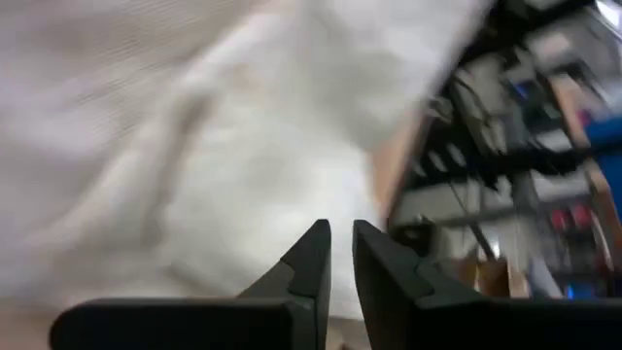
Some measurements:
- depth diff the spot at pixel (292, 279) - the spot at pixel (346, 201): -16.3 centimetres
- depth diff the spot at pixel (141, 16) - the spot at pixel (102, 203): 3.5 centimetres
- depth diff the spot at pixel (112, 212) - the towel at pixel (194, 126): -3.8 centimetres
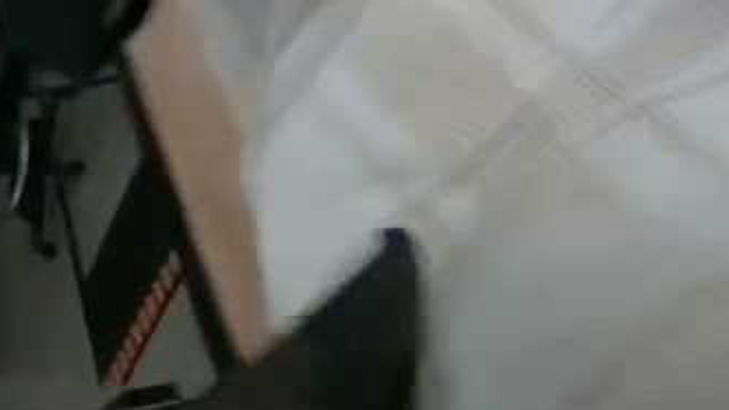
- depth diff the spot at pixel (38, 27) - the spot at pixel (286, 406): 15.4 centimetres
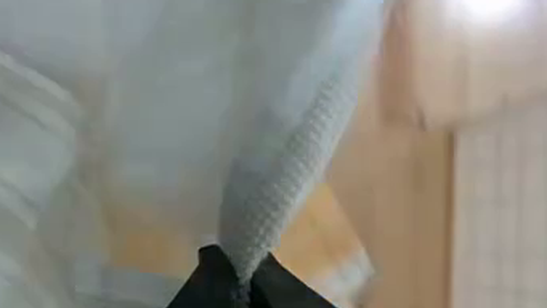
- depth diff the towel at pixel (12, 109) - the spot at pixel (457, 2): -20.2 centimetres
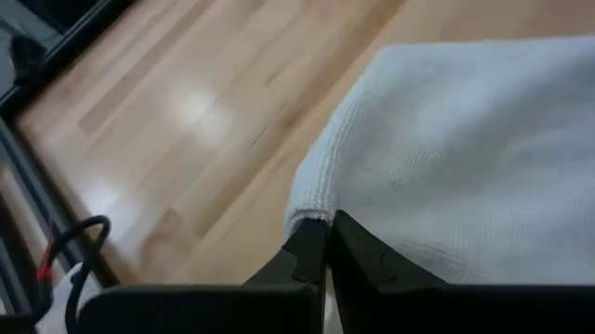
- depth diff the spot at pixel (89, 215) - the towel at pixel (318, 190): 16.9 centimetres
